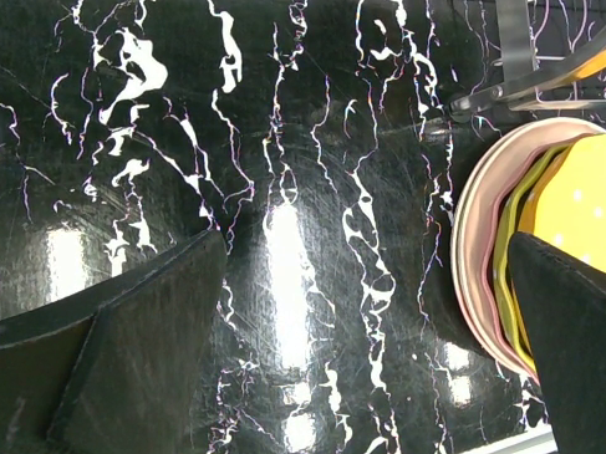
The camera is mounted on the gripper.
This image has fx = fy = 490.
Prompt: How much more must the gripper move forward for its fingers to be level with the dish rack @ column 605, row 42?
Response: Approx. 122 mm.

Prompt: What's the left-right separation from the fingertips to the dish rack @ column 605, row 42?
Response: 113 mm right.

